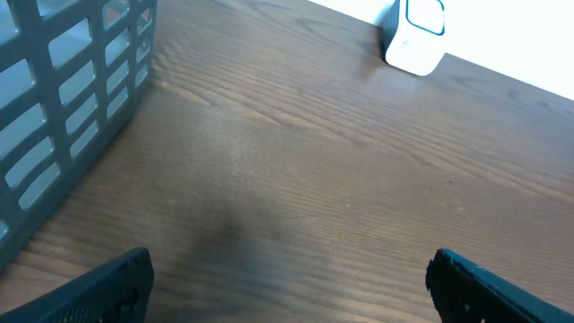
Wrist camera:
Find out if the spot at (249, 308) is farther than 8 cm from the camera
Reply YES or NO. YES
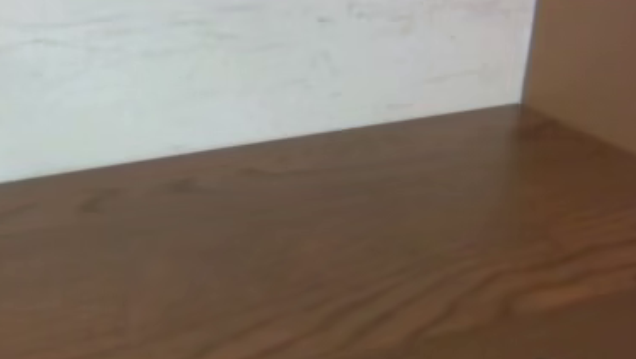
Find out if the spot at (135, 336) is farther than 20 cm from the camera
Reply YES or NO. YES
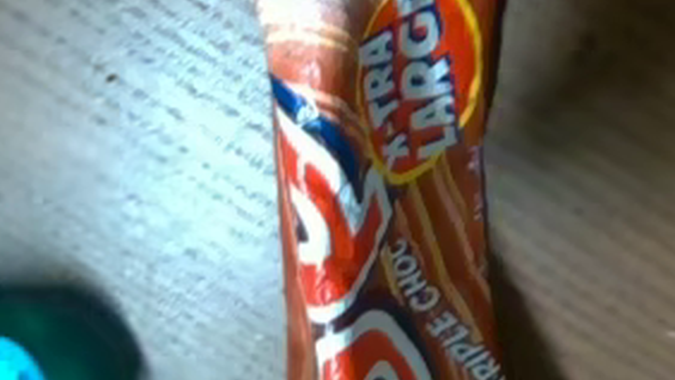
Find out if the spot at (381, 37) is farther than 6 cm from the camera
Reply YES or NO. YES
